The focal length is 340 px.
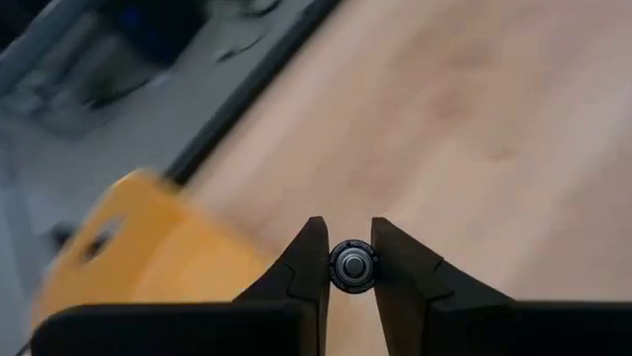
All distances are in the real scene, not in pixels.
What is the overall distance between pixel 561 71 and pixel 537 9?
69 millimetres

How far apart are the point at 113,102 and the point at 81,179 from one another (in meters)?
0.564

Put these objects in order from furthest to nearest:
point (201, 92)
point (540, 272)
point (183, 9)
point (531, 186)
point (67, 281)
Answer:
point (183, 9), point (201, 92), point (67, 281), point (531, 186), point (540, 272)

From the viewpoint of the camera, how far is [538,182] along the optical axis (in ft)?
0.742

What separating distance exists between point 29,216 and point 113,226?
2377 millimetres

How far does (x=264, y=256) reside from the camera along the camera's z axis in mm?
292

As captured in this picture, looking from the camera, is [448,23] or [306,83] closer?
[448,23]

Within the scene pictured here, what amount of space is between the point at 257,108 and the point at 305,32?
99 mm

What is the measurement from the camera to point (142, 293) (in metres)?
0.326

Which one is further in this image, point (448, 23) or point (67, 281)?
point (448, 23)

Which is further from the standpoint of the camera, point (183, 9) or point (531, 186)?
point (183, 9)

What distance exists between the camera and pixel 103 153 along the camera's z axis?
202.7 centimetres

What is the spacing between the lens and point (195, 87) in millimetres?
1928

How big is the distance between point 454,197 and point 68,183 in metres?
2.428

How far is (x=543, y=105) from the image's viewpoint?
0.246 m

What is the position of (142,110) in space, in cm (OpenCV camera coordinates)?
(-105.2, -41.0, 205.8)

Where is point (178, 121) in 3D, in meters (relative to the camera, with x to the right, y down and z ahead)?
(-0.751, -0.306, 1.851)

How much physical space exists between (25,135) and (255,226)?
305.1 cm

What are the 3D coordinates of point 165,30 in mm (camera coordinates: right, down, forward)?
(-911, -892, 2049)

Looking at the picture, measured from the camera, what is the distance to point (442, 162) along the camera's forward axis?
0.260 m

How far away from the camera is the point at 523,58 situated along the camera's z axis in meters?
0.268

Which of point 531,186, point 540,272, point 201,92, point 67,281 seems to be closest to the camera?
point 540,272

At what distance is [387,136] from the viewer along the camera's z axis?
0.956 ft
